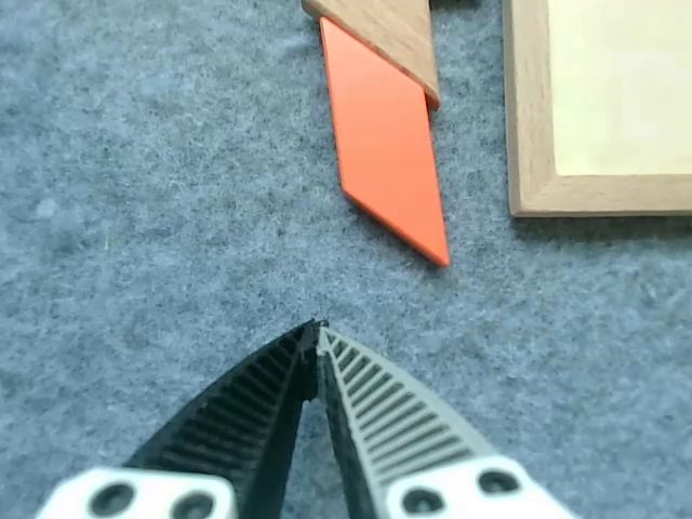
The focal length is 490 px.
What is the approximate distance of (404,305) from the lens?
13.4 cm

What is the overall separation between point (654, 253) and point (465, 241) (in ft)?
0.169

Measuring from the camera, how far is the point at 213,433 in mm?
89

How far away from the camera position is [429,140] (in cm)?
12.8

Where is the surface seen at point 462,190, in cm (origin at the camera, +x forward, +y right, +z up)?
(13.7, 3.3, 1.9)

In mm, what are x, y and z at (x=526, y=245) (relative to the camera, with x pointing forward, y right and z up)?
(135, 50, 4)

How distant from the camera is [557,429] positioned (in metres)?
0.132

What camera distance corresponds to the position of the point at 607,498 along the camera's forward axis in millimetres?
130

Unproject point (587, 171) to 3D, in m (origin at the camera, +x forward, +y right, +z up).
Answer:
(0.132, 0.065, 0.024)

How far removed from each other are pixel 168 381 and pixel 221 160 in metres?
0.063

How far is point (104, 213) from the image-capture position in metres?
0.136

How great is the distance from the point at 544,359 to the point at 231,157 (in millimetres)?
103

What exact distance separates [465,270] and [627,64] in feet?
0.238

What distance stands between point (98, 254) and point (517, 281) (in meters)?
0.116

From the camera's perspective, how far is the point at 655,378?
0.132 m

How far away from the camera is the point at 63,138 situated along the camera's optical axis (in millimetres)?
138

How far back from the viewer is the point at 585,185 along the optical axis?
0.423 ft

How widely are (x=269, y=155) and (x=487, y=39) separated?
7.0 cm
